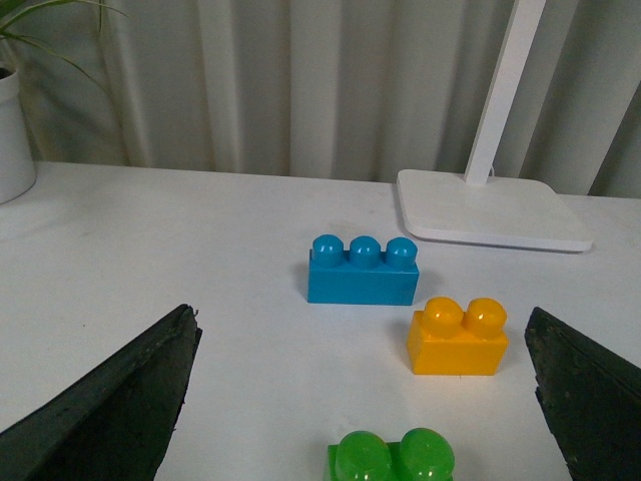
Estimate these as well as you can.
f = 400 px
[request] Could you estimate how far the potted plant is from the camera, in inches? A rough figure will do.
[reply] 18 inches
[request] Measured from the camera, is the point at [23, 151] farther than the yellow block? (yes/no)
[reply] yes
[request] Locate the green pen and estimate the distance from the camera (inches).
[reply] no green pen visible
[request] Is there a green block in view? (yes/no)
[reply] yes
